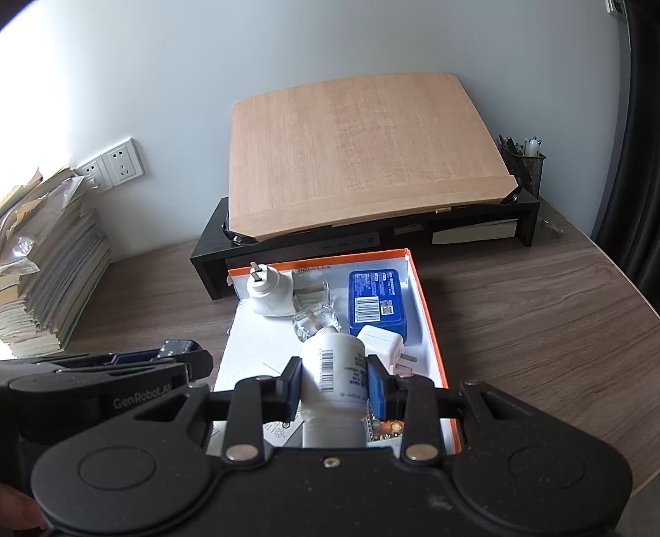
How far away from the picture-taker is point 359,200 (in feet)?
1.133

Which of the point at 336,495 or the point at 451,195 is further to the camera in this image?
the point at 451,195

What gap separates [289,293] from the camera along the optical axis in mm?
340

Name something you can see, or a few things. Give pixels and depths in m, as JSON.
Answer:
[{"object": "light white plastic bottle", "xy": [333, 372], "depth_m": 0.120}]

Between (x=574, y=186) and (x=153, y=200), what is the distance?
0.956m

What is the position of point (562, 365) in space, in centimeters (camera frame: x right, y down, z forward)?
(23.9, 7.9, 24.7)

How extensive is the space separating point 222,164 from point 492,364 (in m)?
0.520

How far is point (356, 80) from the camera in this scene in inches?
16.36

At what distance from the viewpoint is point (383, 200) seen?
34.3 centimetres

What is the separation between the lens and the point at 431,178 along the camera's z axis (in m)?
0.362

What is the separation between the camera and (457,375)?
271 millimetres

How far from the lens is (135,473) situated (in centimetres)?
4.3

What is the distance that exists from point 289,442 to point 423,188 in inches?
12.01

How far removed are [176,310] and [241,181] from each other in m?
0.208

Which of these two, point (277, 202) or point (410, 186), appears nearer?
point (410, 186)

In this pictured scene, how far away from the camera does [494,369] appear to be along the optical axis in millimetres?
266

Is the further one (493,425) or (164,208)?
(164,208)

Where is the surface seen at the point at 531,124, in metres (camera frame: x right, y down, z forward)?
(0.407, -0.337, 0.463)
